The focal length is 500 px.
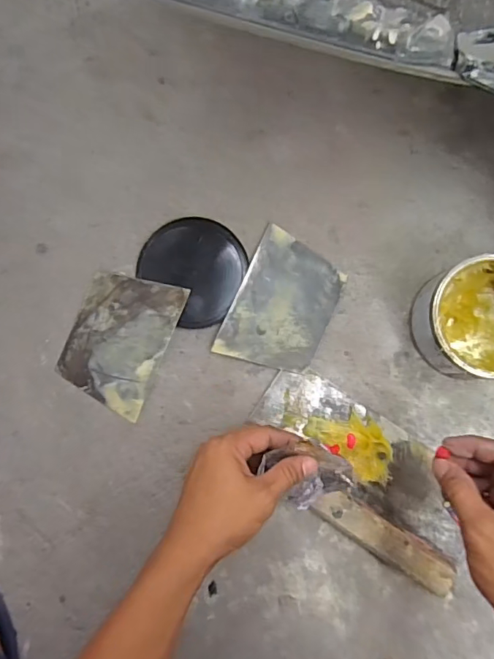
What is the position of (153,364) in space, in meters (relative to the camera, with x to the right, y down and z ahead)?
(-0.095, 0.036, 0.515)

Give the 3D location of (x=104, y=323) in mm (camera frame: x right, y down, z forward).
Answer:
(-147, -6, 519)

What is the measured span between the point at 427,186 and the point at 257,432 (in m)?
0.32

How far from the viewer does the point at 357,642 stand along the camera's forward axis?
19.58 inches

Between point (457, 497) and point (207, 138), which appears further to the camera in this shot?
point (207, 138)

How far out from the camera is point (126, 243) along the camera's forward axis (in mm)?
532

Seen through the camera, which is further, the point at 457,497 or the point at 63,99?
the point at 63,99

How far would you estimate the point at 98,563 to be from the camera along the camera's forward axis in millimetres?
506

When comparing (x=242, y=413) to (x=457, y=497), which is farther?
(x=242, y=413)

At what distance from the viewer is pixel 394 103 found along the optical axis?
538 mm

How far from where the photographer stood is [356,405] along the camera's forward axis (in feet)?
1.68

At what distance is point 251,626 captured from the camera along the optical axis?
500 mm

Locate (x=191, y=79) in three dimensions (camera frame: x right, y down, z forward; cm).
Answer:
(-6.0, -27.4, 55.1)

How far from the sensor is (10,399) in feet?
1.71

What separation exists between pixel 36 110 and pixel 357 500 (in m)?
0.53

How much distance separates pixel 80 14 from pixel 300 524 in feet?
1.94

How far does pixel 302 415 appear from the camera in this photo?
20.15 inches

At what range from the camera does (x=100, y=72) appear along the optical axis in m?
0.55

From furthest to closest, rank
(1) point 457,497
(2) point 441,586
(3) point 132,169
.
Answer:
(3) point 132,169 > (2) point 441,586 > (1) point 457,497

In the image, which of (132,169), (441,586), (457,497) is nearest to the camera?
(457,497)

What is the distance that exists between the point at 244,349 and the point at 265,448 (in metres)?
0.12

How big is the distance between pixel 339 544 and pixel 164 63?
21.25 inches

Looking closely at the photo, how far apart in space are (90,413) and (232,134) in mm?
331
